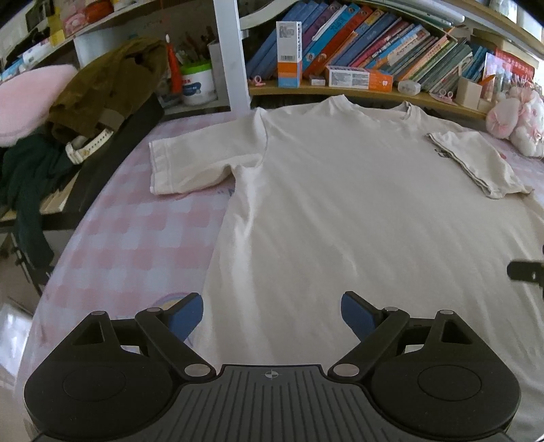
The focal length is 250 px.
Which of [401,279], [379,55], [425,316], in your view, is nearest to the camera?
[425,316]

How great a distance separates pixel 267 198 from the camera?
0.903ft

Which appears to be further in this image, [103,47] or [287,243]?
[103,47]

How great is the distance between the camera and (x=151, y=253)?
0.784 ft

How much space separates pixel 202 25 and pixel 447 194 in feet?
2.245

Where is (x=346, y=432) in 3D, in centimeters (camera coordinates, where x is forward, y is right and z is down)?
(3.6, 1.5, 4.2)

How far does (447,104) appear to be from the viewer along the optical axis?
0.423 meters

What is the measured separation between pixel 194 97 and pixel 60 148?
32.6 centimetres

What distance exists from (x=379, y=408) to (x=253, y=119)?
1.434 feet

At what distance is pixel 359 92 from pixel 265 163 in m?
0.298

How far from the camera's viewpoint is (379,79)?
0.431 meters

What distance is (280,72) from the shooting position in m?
0.433

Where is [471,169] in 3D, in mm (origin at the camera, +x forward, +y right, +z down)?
(295, 319, -89)

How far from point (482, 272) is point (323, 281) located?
17.2 centimetres

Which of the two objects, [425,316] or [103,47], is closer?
[425,316]

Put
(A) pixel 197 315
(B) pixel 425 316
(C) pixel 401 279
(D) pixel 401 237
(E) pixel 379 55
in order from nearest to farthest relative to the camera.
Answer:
(A) pixel 197 315 → (B) pixel 425 316 → (C) pixel 401 279 → (D) pixel 401 237 → (E) pixel 379 55

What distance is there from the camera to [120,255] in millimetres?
238

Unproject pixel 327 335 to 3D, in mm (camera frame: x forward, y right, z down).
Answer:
(169, 42, 80)

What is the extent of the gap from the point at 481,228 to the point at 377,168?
16.0 centimetres

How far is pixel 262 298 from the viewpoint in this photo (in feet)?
0.638

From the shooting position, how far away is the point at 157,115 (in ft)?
1.631

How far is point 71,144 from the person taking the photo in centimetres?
33.3

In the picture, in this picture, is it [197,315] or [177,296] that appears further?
[177,296]
